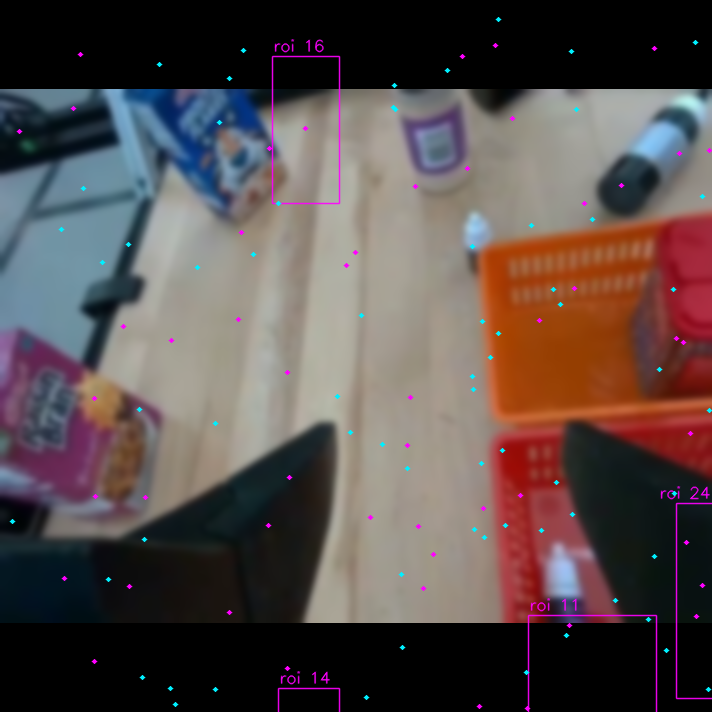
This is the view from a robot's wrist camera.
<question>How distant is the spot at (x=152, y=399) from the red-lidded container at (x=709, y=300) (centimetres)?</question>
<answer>About 36.6cm, straight-line.</answer>
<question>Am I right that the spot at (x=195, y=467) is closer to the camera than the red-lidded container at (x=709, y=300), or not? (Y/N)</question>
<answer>N</answer>
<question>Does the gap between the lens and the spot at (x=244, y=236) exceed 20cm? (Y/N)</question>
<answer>Y</answer>
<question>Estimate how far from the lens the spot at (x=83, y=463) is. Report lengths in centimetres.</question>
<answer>Close to 29.3cm.</answer>
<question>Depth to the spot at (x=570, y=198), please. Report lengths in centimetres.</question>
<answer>Depth: 34.7cm.</answer>
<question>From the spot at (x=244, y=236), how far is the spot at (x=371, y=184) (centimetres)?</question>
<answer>Just about 12.3cm.</answer>
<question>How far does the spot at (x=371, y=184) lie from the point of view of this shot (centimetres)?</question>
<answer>Somewhere near 42.3cm.</answer>
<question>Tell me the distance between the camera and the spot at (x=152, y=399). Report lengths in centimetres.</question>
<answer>Estimated at 38.3cm.</answer>
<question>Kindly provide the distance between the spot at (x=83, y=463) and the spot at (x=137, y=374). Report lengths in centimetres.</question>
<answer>It comes to 12.0cm.</answer>
